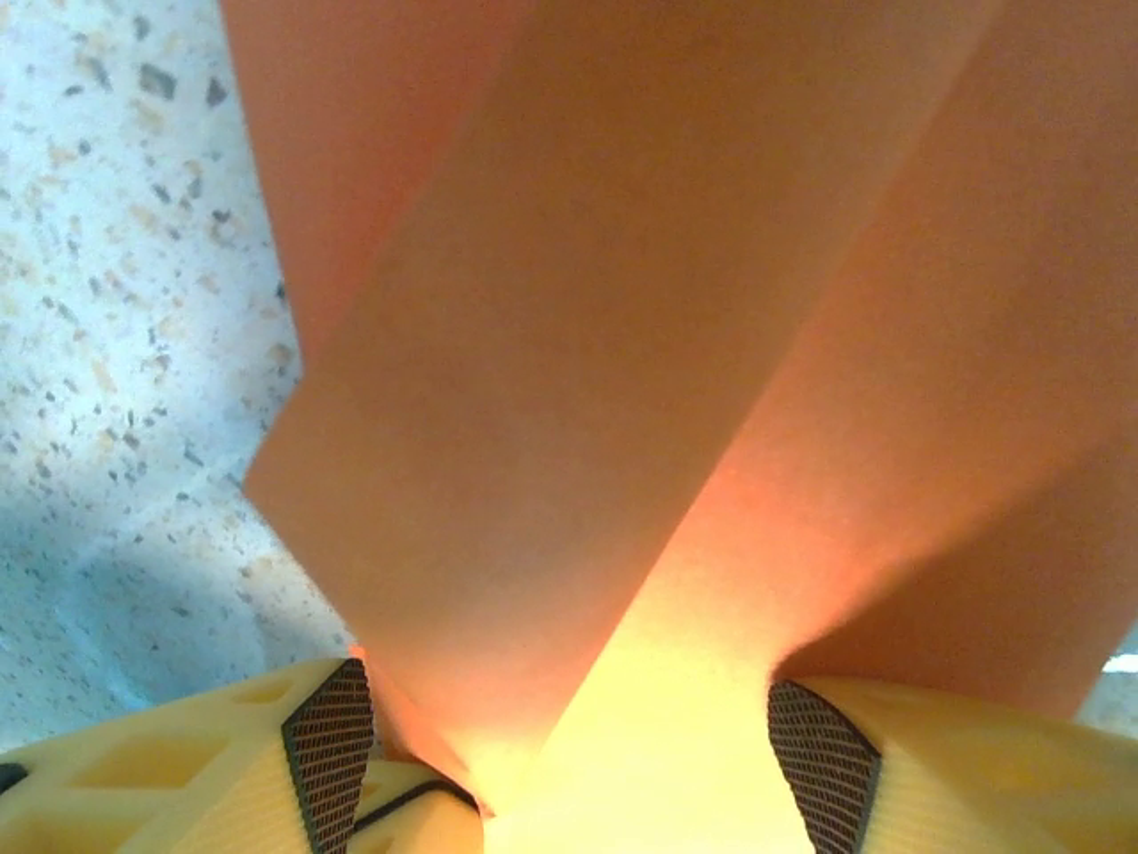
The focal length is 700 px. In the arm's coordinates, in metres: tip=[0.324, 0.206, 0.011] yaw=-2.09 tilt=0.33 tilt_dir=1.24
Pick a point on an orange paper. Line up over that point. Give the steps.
Orange paper: pixel (585, 354)
Going straight down, the gripper lands at: (581, 692)
Gap right in the picture: about 0.001 m
Gap up in the picture: about 0.049 m
Picture right, in the arm's axes = (cos(yaw), sin(yaw)) = (cos(-2.09), sin(-2.09)) = (-0.496, -0.868)
Picture up, in the arm's axes = (-sin(yaw), cos(yaw)) = (0.868, -0.496)
Move = gap right * picture right + gap up * picture up = 0.001 * (-0.496, -0.868) + 0.049 * (0.868, -0.496) = (0.042, -0.025) m
Goal = tip + move = (0.324, 0.206) + (0.042, -0.025) = (0.366, 0.181) m
Length of the move = sqrt(0.042^2 + (-0.025)^2) = 0.049 m
Lined up already (within 0.02 m)? 0.049 >= 0.02, so no
